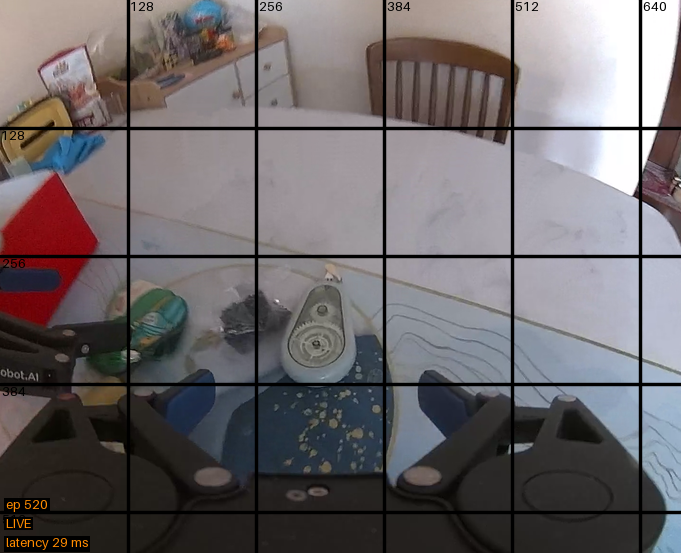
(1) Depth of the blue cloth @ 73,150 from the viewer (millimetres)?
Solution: 523 millimetres
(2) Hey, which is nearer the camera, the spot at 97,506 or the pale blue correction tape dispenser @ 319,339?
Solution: The spot at 97,506
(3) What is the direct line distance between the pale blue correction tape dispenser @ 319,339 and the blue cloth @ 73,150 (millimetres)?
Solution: 654 millimetres
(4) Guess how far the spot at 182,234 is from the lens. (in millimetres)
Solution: 344 millimetres
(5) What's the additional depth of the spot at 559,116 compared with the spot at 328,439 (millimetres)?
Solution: 682 millimetres
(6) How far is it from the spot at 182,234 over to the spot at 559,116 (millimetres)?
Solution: 1114 millimetres
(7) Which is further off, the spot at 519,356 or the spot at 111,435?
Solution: The spot at 519,356
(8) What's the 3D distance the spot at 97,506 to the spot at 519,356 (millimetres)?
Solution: 257 millimetres
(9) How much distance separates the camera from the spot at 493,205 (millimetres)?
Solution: 344 millimetres
